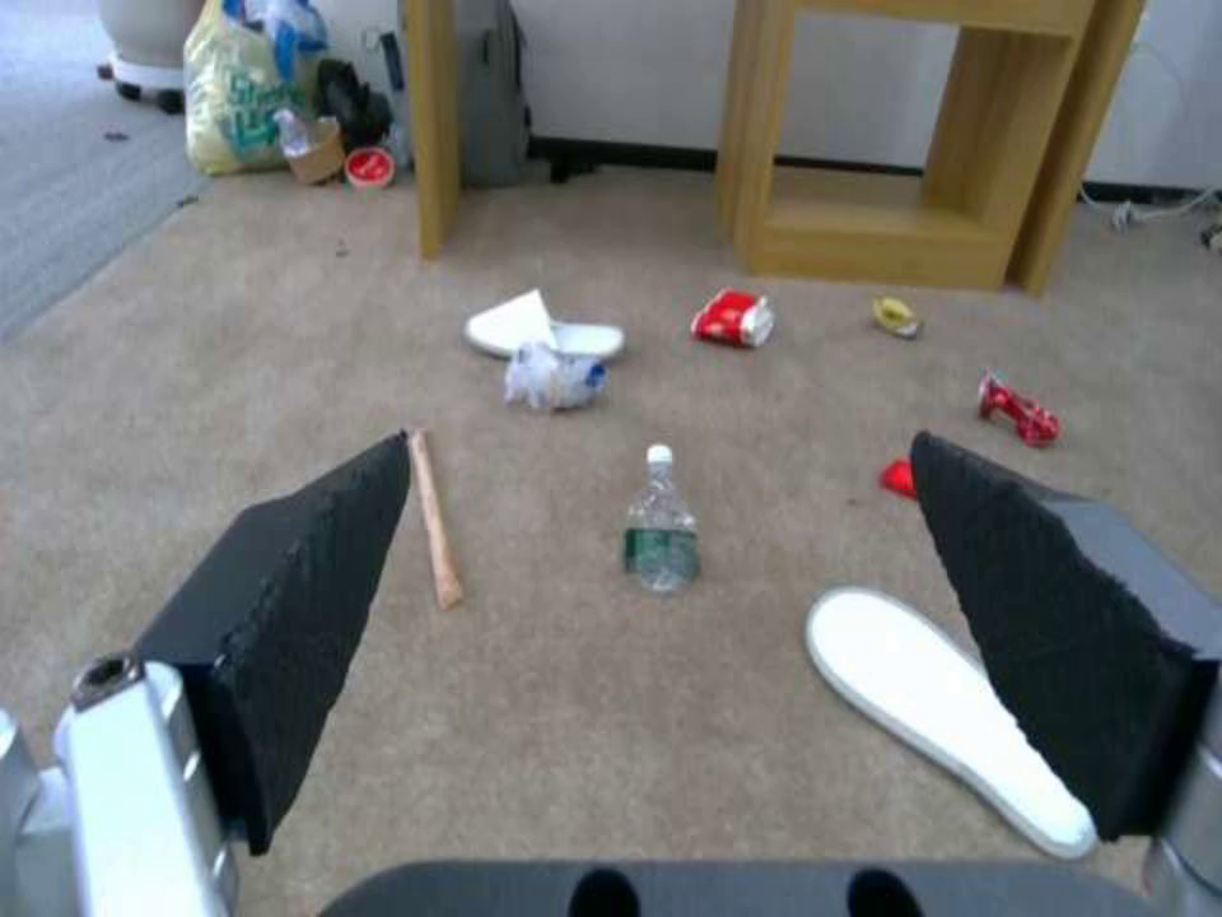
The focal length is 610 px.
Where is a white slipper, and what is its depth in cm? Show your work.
Position in the image: (516, 322)
Edges: (467, 322), (604, 325)
Span in the image = √((604 - 467)² + (325 - 322)²) = 137 px
True span ≈ 22.8 cm
Distance from the camera = focal length · true span / span in the image = 610 · 22.8 / 137 = 101.5 cm
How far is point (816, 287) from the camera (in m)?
1.303
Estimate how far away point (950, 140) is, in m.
1.514
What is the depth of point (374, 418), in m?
0.868
